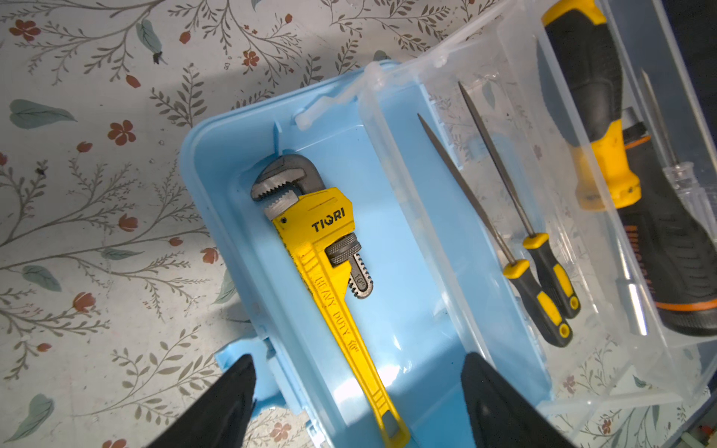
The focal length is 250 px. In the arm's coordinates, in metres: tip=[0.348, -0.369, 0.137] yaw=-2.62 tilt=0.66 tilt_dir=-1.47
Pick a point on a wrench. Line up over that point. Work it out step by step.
Wrench: pixel (325, 271)
Spot straight below the gripper: (312, 309)
Gap right in the picture ≈ 0.007 m
Gap up in the picture ≈ 0.030 m
Picture right, in the arm's axes = (cos(yaw), sin(yaw)) = (cos(-2.62), sin(-2.62)) = (-0.867, -0.498)
Picture up, in the arm's axes = (-sin(yaw), cos(yaw)) = (0.498, -0.867)
Move = gap right · picture right + gap up · picture up = 0.007 · (-0.867, -0.498) + 0.030 · (0.498, -0.867) = (0.009, -0.029) m
Target = tip + move = (0.348, -0.369) + (0.009, -0.029) = (0.357, -0.398) m
Distance to move = √(0.009² + (-0.029)²) = 0.030 m
Already lined up (within 0.02 m)? 0.030 ≥ 0.02, so no
